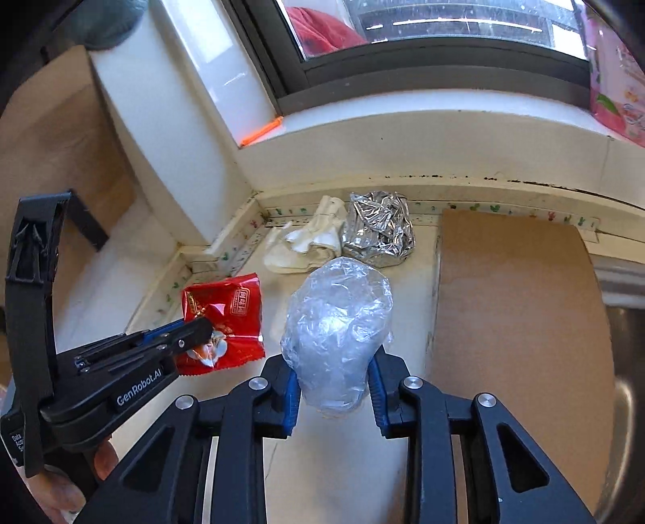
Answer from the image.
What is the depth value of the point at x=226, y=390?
18.5 cm

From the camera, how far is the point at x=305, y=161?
25.2 cm

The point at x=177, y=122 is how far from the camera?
20.1 cm

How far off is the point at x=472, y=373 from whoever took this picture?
13.0 cm

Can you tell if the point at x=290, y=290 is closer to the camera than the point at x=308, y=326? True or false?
false

